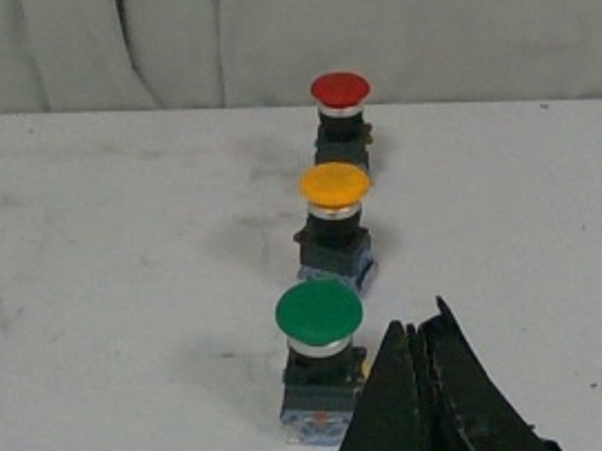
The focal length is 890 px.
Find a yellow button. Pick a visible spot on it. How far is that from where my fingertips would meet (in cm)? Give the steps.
Where the fingertips would meet: pixel (380, 338), depth ≈ 10.0 cm
Yellow button: pixel (332, 185), depth ≈ 46.9 cm
Ahead = object depth − fingertip depth = 46.9 − 10.0 = 36.9 cm
Right of the fingertips ≈ 0.3 cm
Down from the fingertips ≈ 0.2 cm
Straight-line distance = √(ahead² + right² + down²) = √(36.9² + 0.3² + 0.2²) = 36.9 cm
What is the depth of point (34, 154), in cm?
65.1
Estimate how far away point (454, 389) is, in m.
0.084
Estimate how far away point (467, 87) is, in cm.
68.4
